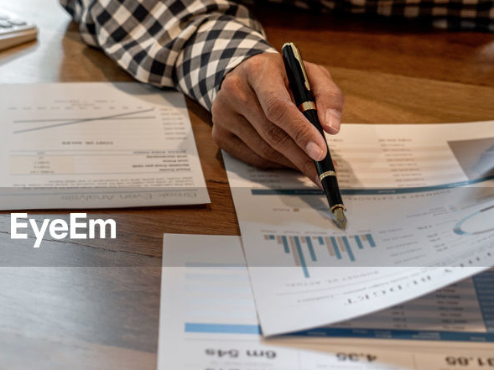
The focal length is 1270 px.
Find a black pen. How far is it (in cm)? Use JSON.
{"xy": [313, 116], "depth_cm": 79.1}
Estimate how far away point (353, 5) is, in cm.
103.3
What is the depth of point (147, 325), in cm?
67.4
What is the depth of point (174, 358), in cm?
65.1
